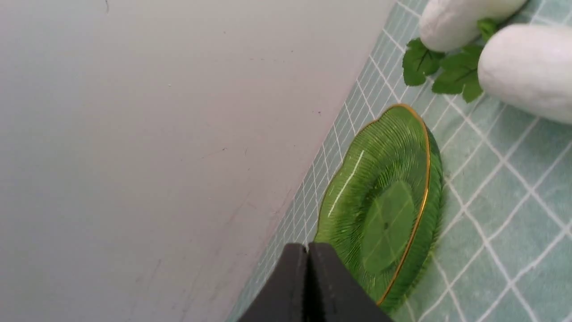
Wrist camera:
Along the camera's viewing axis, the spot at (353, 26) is 73.0 centimeters out.
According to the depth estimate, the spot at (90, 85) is 72.9 centimeters from the camera.
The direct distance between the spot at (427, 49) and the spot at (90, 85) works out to 58.2 centimeters.
